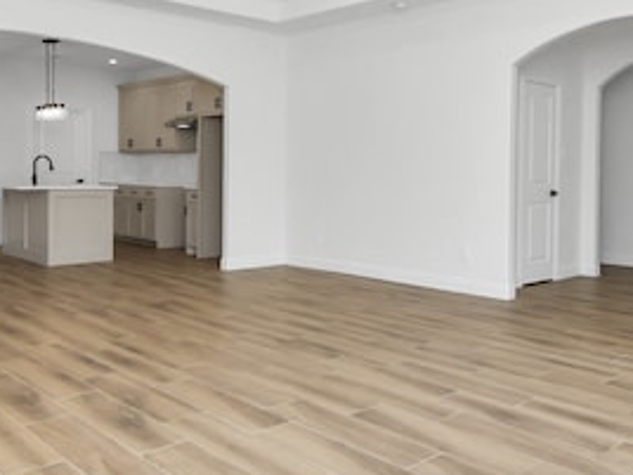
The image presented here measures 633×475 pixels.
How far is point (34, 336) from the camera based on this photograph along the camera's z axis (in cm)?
510

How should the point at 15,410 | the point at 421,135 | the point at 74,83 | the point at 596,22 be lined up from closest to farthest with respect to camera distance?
1. the point at 15,410
2. the point at 596,22
3. the point at 421,135
4. the point at 74,83

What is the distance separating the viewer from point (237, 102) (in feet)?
26.0

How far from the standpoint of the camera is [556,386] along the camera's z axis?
3809 millimetres

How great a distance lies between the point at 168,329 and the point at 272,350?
99cm

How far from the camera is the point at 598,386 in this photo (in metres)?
3.79

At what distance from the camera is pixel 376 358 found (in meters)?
4.44

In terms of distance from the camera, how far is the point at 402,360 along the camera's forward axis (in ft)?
14.4

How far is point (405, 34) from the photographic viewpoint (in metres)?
6.97

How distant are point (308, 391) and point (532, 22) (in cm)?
390

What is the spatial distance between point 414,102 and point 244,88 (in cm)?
211

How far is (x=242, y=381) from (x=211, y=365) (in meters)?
0.40

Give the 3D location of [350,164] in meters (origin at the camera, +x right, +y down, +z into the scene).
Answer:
(0.40, -0.82, 7.64)

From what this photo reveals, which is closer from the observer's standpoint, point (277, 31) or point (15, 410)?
point (15, 410)

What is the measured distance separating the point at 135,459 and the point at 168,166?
8.45 meters

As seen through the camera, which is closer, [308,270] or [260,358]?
[260,358]

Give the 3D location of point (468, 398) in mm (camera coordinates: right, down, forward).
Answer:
(805, 825, 3659)

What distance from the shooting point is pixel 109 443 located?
3.17 metres

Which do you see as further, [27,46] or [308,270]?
[27,46]

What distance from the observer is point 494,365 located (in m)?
4.25

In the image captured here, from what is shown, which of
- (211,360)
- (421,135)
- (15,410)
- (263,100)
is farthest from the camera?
(263,100)

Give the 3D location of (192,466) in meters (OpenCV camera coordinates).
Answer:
(-0.47, 0.89, 2.91)

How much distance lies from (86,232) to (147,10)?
299 cm
